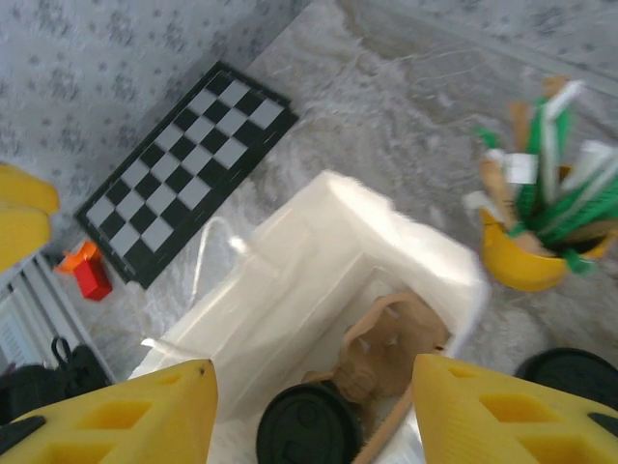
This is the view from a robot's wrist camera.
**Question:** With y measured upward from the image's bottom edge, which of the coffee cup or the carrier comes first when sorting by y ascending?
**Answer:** the coffee cup

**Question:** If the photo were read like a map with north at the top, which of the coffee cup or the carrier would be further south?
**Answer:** the coffee cup

